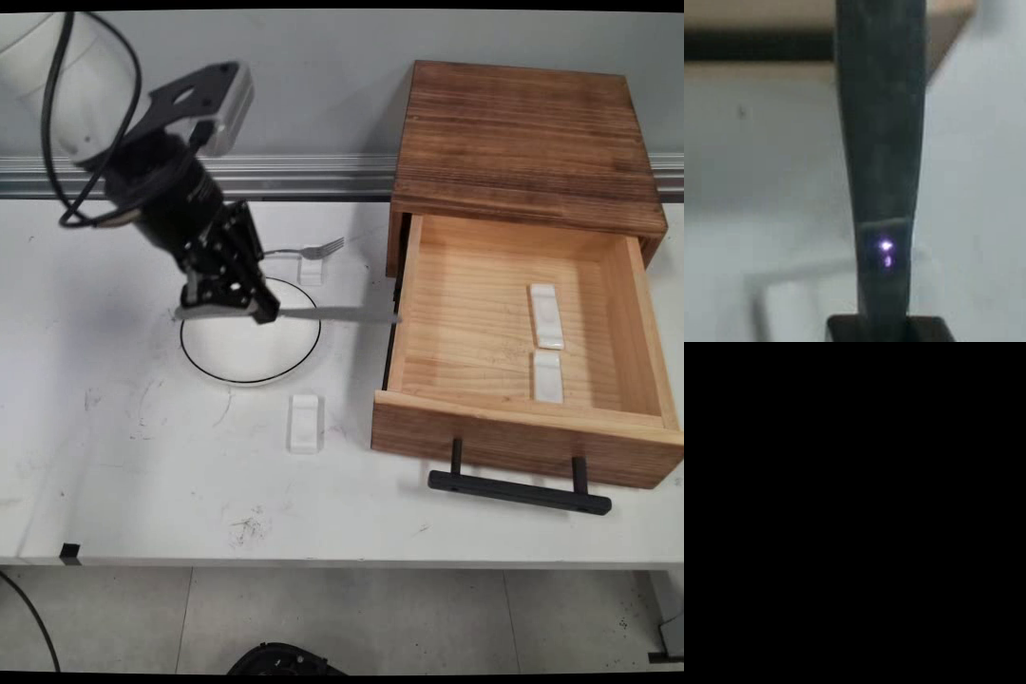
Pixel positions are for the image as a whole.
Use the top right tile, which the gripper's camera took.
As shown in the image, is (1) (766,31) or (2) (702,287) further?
(2) (702,287)

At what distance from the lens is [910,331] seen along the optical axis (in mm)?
176

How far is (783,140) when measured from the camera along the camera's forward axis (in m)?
0.39

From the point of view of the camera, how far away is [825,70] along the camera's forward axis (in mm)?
356

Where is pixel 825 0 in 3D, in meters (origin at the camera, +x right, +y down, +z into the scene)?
(-0.009, -0.053, 0.304)

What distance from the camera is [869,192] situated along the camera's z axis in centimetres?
17.7

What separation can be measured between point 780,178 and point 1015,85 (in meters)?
0.10

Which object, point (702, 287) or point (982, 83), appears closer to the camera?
point (702, 287)

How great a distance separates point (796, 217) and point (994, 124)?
89mm

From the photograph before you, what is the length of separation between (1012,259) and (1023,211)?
20mm

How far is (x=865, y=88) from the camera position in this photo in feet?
0.57

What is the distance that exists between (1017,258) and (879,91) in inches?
9.09

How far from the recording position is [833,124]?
0.40m

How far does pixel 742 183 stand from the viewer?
1.272 ft

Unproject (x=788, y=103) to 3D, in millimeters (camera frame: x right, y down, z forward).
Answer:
(-27, -28, 398)

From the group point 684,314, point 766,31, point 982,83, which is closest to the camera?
point 766,31

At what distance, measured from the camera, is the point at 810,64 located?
343mm

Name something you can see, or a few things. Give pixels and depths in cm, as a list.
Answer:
- knife [885,101]: 17.3 cm
